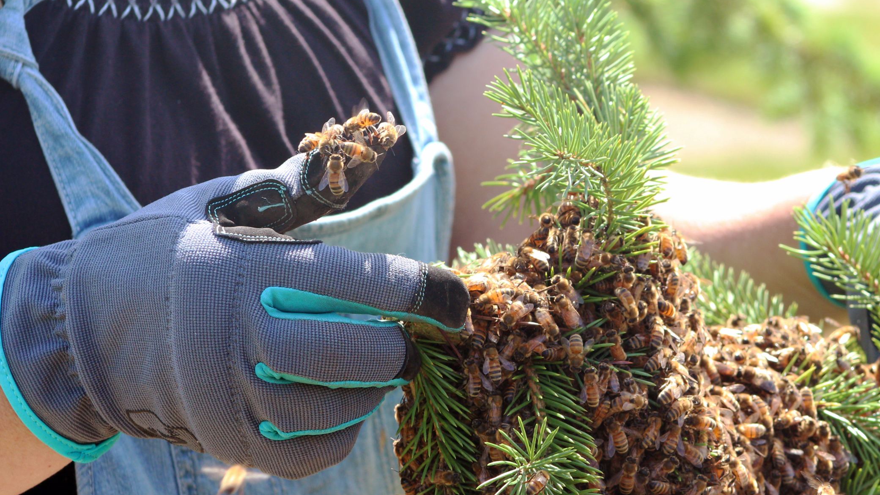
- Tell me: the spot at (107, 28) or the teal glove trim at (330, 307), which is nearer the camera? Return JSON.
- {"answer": "teal glove trim at (330, 307)"}
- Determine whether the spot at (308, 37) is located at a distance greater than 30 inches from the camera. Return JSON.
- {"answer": false}
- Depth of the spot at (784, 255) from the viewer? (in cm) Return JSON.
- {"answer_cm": 55.1}
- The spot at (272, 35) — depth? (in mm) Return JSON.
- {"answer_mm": 515}
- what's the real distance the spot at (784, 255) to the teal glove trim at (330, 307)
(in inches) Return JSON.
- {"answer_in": 10.1}
